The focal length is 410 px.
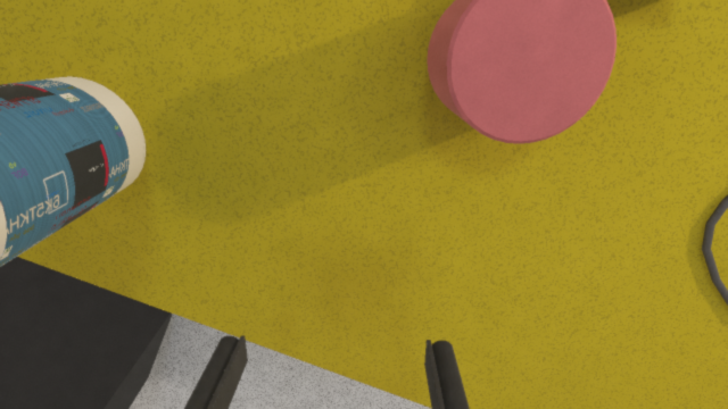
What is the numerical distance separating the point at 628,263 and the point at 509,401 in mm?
111

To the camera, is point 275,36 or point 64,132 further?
point 275,36

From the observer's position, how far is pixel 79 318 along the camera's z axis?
3.643 feet

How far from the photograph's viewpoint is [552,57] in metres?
0.134

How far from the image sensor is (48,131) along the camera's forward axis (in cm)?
13.6

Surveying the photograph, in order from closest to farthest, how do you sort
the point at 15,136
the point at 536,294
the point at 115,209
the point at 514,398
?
1. the point at 15,136
2. the point at 115,209
3. the point at 536,294
4. the point at 514,398

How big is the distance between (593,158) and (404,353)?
146 mm

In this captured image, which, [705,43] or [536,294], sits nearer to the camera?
[705,43]

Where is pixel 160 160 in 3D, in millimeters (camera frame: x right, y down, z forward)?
(-97, -21, 194)

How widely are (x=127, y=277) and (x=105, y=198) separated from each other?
0.063 m

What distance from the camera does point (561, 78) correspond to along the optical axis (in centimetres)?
13.6

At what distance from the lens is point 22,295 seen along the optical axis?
1.092m

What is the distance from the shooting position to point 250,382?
143.1cm

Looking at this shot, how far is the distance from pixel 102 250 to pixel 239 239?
0.236 feet

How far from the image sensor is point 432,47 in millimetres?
163

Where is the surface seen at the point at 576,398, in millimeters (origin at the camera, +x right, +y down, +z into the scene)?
(131, 120, 252)

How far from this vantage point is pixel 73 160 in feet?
0.469
